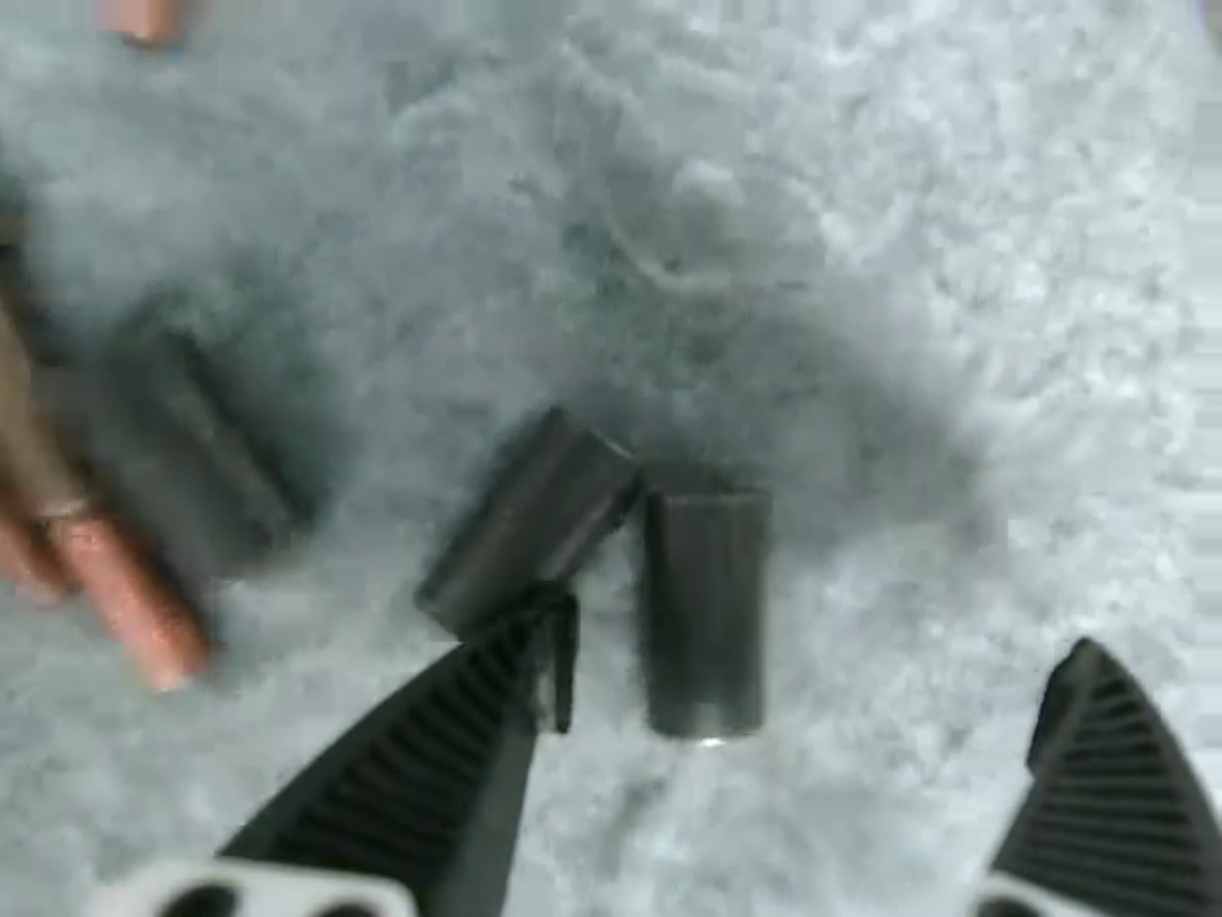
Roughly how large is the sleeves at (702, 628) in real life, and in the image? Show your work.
Real size ~ 3.5 cm
Edge pixels: (699, 737), (707, 487)
Size in pixels = sqrt((707 - 699)**2 + (737 - 487)**2) = 250 px
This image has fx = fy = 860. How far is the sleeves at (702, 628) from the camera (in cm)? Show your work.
Depth = focal length * real size / size in pixels = 860 * 3.5 / 250 = 12.0 cm
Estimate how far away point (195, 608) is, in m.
0.12
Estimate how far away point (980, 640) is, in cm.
13.4
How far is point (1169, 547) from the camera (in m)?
0.14
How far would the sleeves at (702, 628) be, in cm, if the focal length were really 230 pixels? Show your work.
Depth = focal length * real size / size in pixels = 230 * 3.5 / 250 = 3.2 cm
